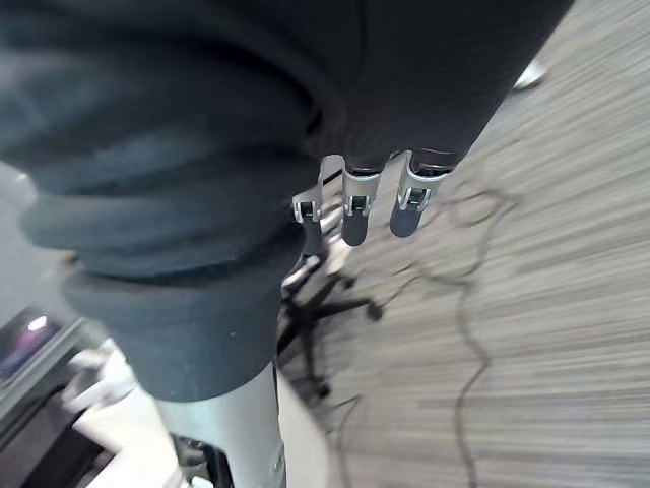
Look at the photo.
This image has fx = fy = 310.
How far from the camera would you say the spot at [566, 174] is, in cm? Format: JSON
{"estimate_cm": 83.9}
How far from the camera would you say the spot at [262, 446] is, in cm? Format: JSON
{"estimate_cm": 7.2}
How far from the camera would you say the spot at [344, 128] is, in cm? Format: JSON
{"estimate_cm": 7.3}
